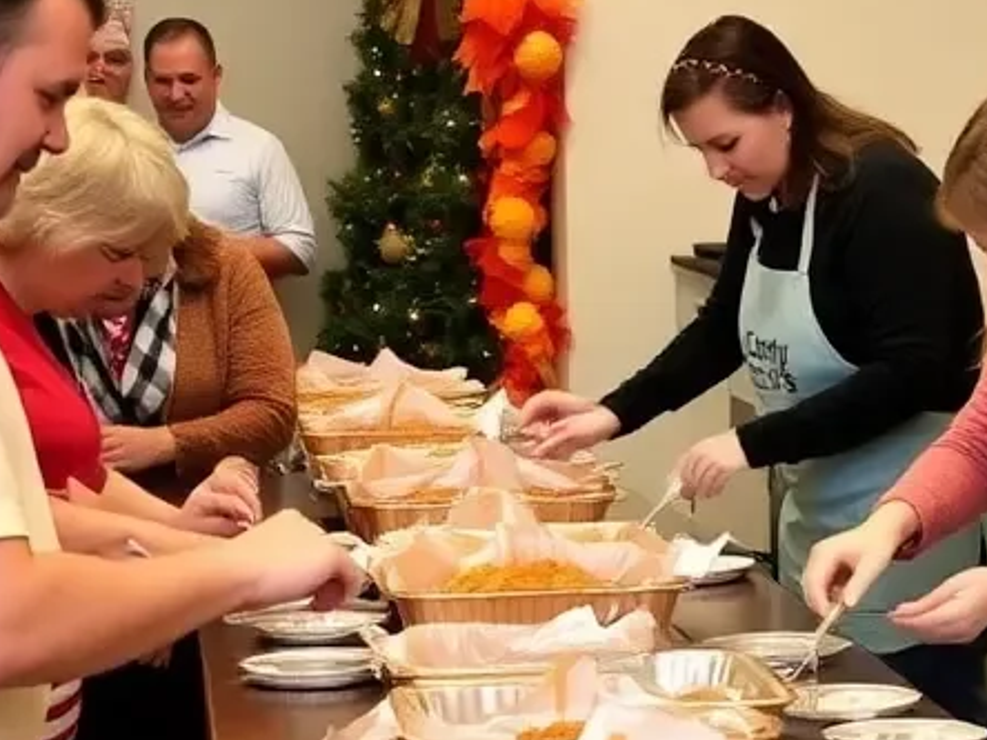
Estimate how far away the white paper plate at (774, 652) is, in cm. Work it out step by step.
Endpoints: (700, 642), (850, 642)
Real size ≈ 17.9 cm
Size in pixels = 850 - 700 = 150 px
Focal length ≈ 2780 px
Distance from the camera = focal length × real size / size in pixels = 2780 × 17.9 / 150 = 331.7 cm
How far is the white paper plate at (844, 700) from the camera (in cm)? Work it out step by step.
Endpoints: (789, 702), (919, 702)
Real size ≈ 14.3 cm
Size in pixels = 919 - 789 = 130 px
Distance from the camera = focal length × real size / size in pixels = 2780 × 14.3 / 130 = 305.8 cm
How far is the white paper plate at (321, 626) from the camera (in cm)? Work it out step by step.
Endpoints: (234, 624), (387, 621)
Real size ≈ 19.6 cm
Size in pixels = √((387 - 234)² + (624 - 621)²) = 153 px
Distance from the camera = focal length × real size / size in pixels = 2780 × 19.6 / 153 = 356.1 cm
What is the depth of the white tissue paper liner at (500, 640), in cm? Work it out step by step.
Endpoints: (380, 659), (658, 627)
Real size ≈ 30.9 cm
Size in pixels = √((658 - 380)² + (659 - 627)²) = 280 px
Distance from the camera = focal length × real size / size in pixels = 2780 × 30.9 / 280 = 306.8 cm
